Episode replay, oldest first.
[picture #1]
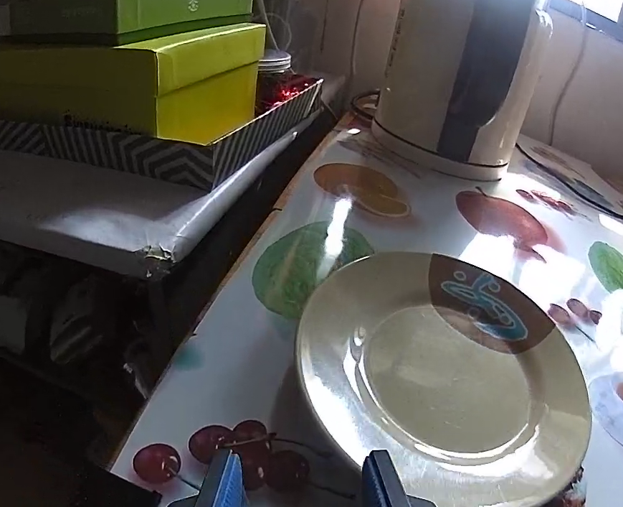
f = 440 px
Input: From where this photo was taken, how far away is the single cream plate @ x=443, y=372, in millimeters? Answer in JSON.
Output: {"estimate_mm": 193}
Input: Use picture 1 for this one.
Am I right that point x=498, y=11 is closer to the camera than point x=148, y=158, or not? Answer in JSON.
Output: {"estimate": true}
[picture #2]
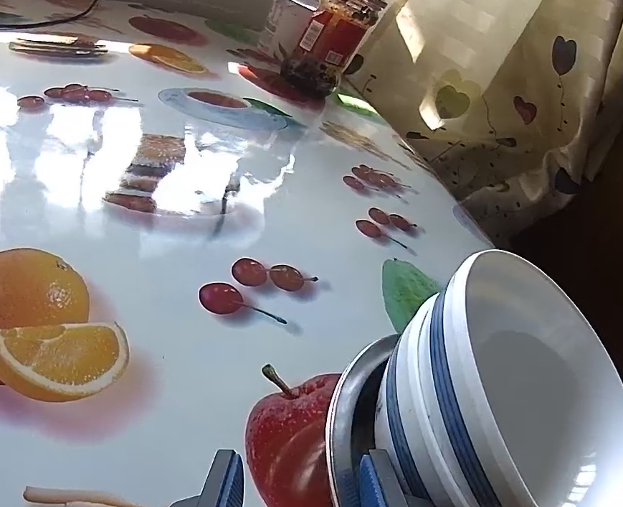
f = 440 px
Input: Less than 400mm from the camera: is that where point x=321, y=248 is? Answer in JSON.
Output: {"estimate": true}
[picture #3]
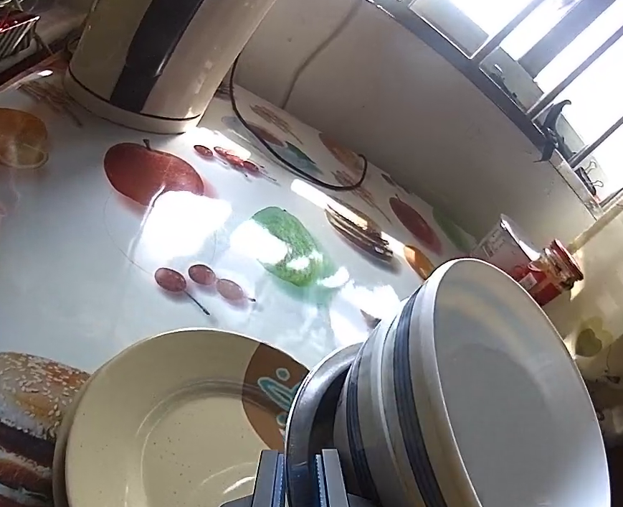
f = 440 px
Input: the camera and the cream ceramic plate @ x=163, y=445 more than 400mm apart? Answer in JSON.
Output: {"estimate": false}
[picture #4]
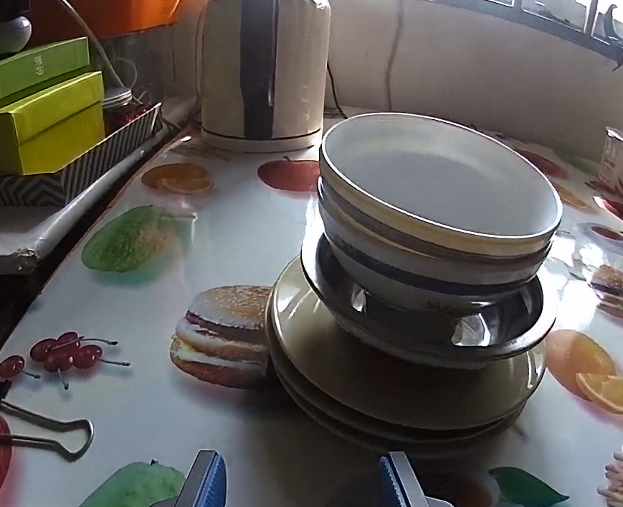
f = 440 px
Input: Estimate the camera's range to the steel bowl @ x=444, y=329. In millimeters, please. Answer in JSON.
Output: {"estimate_mm": 178}
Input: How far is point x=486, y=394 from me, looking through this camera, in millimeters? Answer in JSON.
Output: {"estimate_mm": 179}
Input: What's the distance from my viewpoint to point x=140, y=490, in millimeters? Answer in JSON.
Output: {"estimate_mm": 160}
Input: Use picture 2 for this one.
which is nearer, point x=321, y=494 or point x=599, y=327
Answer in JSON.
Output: {"estimate": "point x=321, y=494"}
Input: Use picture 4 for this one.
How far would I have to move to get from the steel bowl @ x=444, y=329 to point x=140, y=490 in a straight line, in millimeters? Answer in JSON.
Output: {"estimate_mm": 150}
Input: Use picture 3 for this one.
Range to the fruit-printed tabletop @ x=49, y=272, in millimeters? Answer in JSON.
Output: {"estimate_mm": 207}
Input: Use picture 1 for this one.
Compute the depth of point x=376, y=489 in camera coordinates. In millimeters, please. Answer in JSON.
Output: {"estimate_mm": 90}
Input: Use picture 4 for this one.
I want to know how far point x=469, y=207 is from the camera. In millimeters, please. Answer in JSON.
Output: {"estimate_mm": 204}
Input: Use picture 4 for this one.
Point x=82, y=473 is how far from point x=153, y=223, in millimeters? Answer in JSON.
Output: {"estimate_mm": 214}
